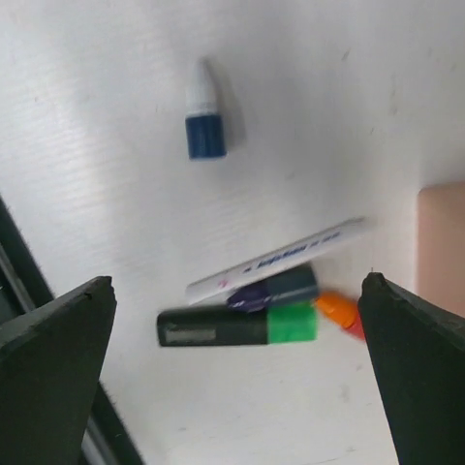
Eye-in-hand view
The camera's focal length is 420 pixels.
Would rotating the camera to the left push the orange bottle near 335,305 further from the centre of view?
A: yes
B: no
A

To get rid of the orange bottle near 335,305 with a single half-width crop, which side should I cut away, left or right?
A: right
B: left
A

